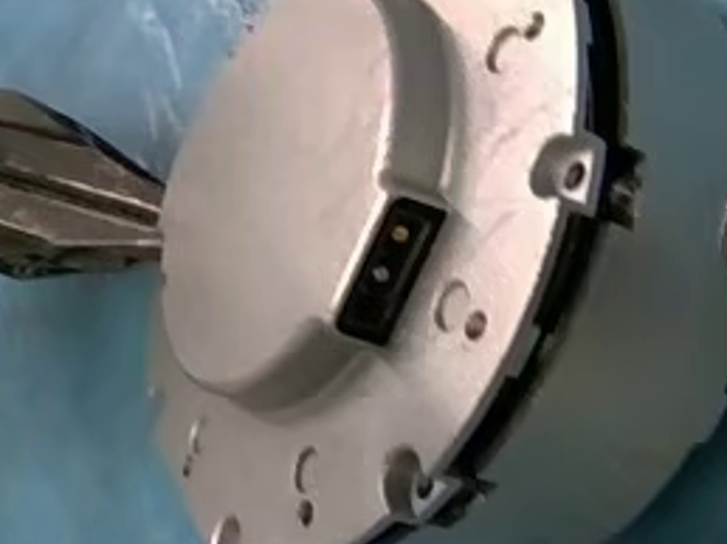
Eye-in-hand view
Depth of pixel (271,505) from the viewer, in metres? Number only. 0.136
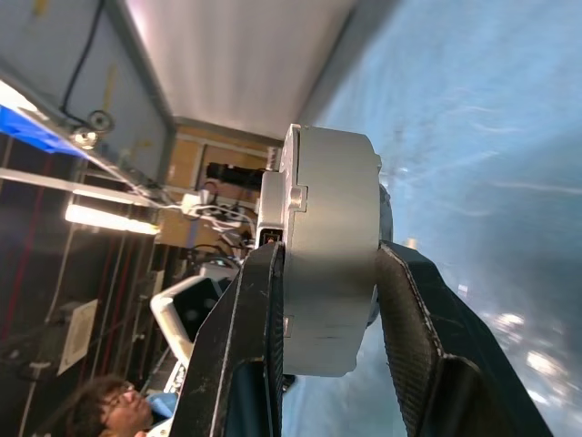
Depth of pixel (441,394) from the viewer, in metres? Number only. 0.062
